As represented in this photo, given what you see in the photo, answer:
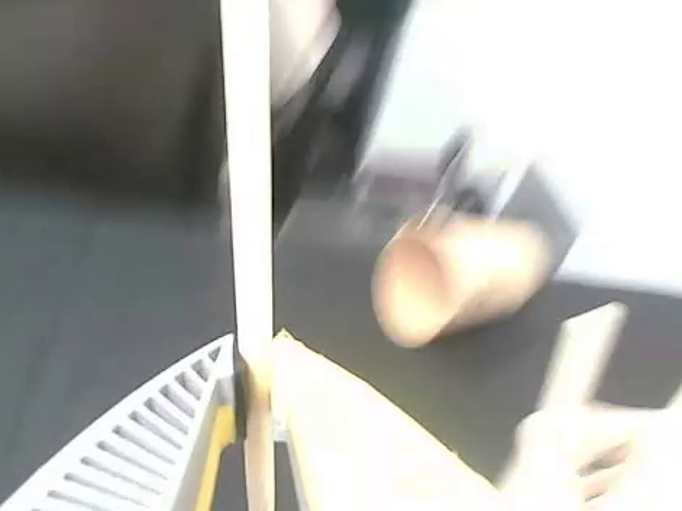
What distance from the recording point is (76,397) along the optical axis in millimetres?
369

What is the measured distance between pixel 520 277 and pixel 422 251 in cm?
7.7

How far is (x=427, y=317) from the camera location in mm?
460

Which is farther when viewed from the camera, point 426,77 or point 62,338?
point 426,77

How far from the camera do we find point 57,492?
0.284ft

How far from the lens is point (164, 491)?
87mm

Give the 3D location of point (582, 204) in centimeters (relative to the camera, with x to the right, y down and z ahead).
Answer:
(39.9, -8.5, 113.2)

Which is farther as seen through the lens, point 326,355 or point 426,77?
point 426,77

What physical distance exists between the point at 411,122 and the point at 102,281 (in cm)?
119.8

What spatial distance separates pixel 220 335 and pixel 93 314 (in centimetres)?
8.4

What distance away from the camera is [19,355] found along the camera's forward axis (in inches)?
14.99

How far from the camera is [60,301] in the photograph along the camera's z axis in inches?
16.53

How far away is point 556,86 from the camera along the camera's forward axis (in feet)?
4.03

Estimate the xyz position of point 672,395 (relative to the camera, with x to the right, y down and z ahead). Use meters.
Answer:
(0.232, 0.099, 0.491)

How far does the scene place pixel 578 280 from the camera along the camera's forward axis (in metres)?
0.57

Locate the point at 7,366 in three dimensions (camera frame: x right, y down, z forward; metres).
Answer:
(-0.194, 0.065, 0.373)

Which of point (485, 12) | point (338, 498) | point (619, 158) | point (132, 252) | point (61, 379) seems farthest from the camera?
point (485, 12)

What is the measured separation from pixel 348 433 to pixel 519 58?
137.1 cm

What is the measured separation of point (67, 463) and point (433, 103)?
1496 millimetres

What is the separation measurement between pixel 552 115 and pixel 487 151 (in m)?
0.23

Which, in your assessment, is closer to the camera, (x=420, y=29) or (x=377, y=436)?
(x=377, y=436)

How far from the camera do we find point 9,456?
0.33 meters

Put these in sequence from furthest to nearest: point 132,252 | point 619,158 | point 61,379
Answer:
point 619,158
point 132,252
point 61,379
